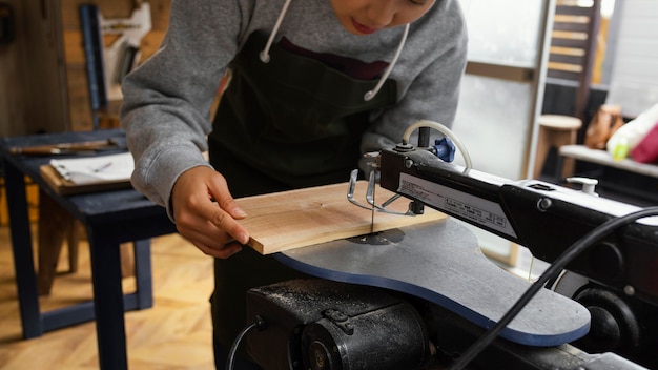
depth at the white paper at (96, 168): 2.50 m
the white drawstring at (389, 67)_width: 0.01 m
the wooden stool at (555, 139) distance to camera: 5.00 m
